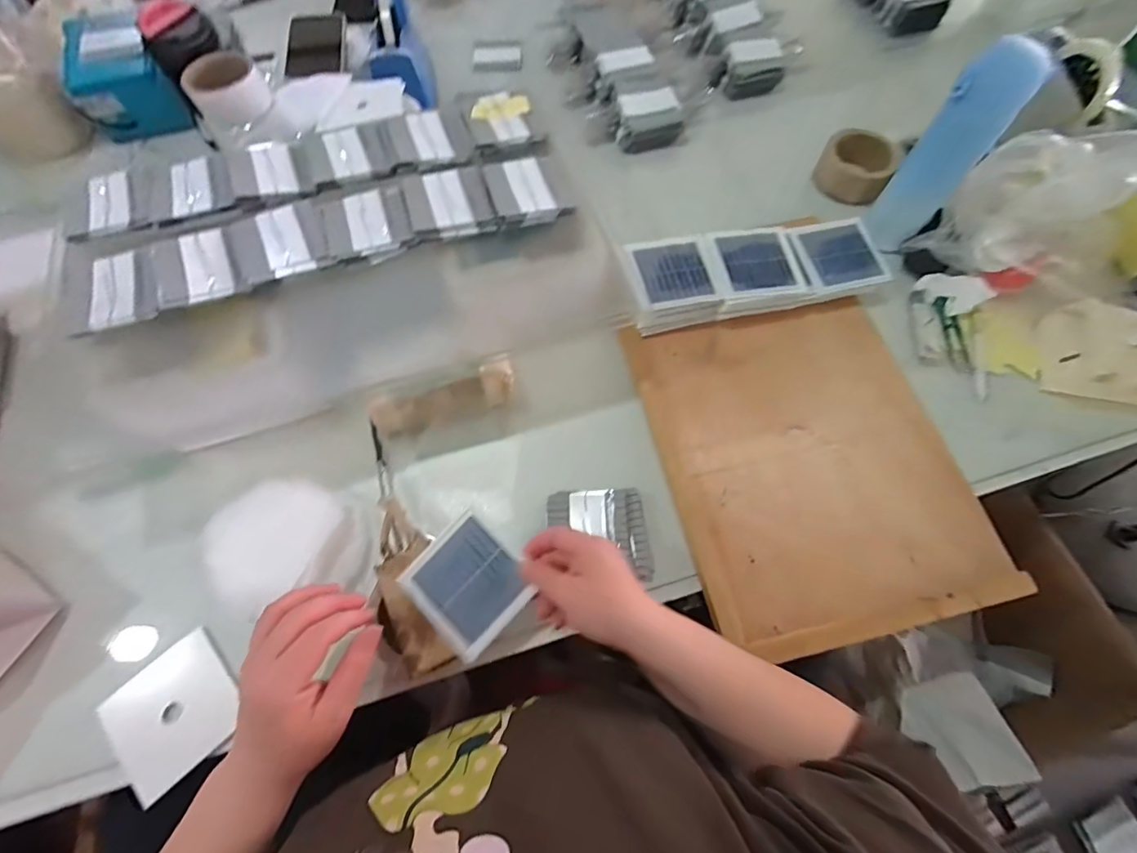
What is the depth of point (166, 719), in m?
0.425
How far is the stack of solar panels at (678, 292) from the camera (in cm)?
56.9
